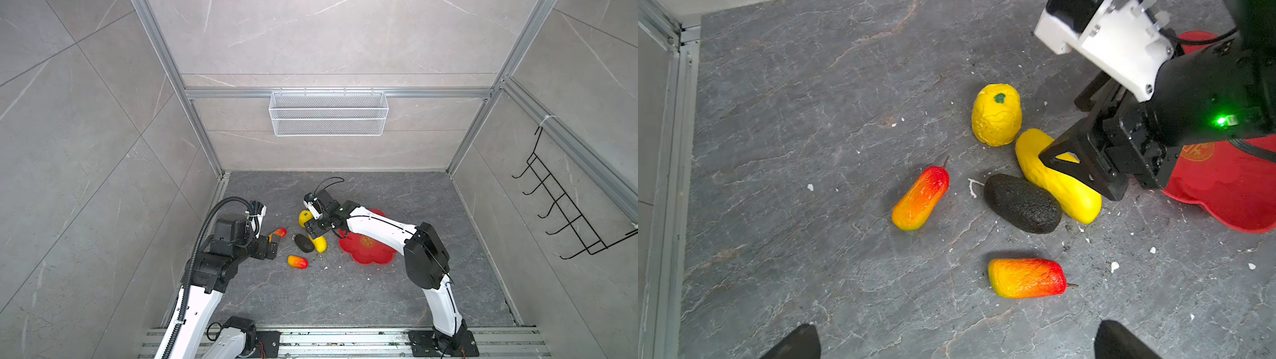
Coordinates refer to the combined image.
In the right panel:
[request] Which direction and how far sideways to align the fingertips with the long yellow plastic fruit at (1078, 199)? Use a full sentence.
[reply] Compared with the fingertips, the long yellow plastic fruit at (1078, 199) sits off to the side by 13.7cm right.
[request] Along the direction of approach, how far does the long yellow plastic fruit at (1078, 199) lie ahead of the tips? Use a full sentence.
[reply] Only counting the approach direction, the long yellow plastic fruit at (1078, 199) is forward of the fingertip plane by 21.7cm.
